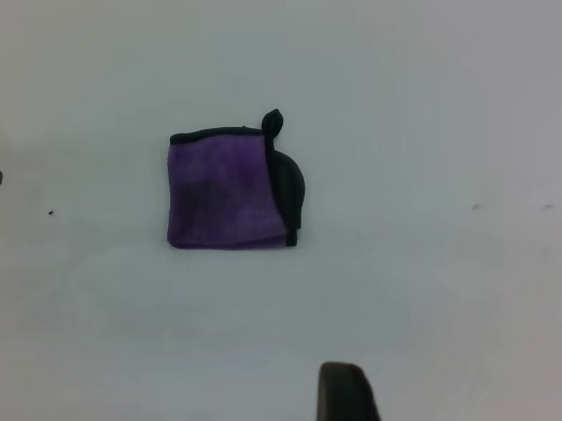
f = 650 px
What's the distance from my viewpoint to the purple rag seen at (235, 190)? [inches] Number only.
22.7

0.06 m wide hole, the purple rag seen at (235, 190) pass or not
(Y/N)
N

